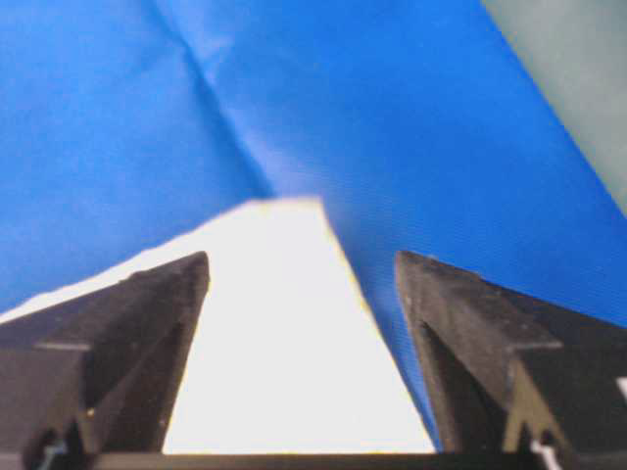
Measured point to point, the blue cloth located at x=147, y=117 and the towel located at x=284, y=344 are 12.7 cm apart.
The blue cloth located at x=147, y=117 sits 30.0 cm from the camera.
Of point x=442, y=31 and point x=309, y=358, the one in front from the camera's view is point x=309, y=358.
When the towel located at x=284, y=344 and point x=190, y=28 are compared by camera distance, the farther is point x=190, y=28.
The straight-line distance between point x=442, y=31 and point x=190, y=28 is 12.3 cm.
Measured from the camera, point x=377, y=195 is 27.6 cm away.
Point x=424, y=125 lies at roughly 28.6 cm from the camera.
